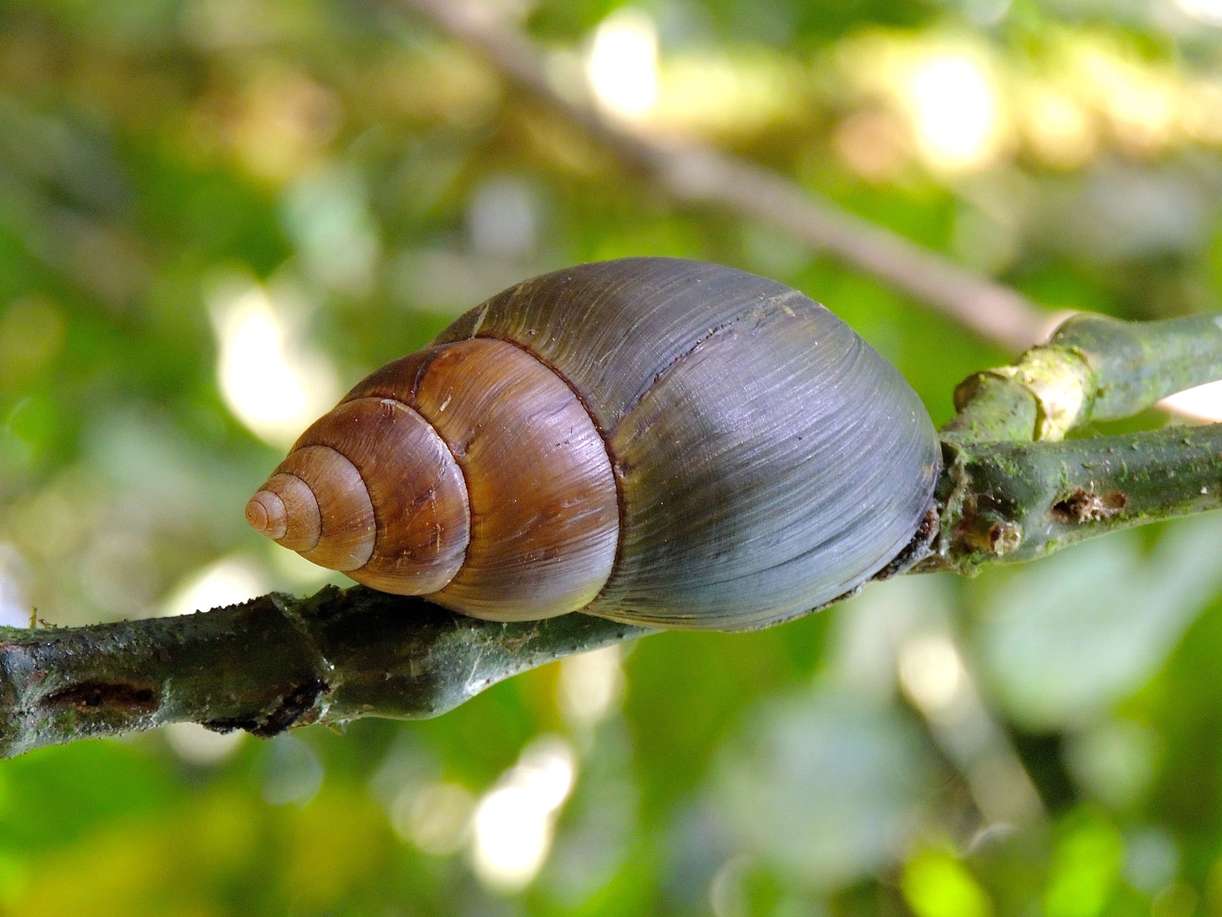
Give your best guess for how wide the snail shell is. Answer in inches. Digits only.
1.1
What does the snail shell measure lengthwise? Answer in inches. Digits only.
2.1
